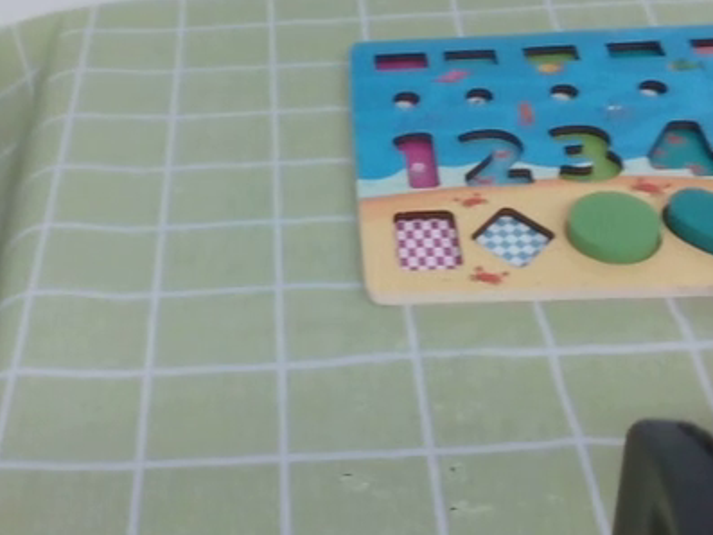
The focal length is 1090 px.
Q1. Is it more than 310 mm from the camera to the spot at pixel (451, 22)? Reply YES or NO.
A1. YES

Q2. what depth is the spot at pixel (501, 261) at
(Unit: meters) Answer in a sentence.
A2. The distance between the lens and the spot at pixel (501, 261) is 0.410 m.

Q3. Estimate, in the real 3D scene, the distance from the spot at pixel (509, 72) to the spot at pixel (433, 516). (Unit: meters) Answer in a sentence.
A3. The real-world distance between the spot at pixel (509, 72) and the spot at pixel (433, 516) is approximately 0.245 m.

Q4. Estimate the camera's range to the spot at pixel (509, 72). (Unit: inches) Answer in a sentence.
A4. Looking through the camera, the spot at pixel (509, 72) is about 19.9 in away.

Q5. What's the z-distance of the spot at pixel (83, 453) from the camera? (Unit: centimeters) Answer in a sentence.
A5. The spot at pixel (83, 453) is at a depth of 34.9 cm.

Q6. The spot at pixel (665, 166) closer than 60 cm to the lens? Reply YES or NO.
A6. YES

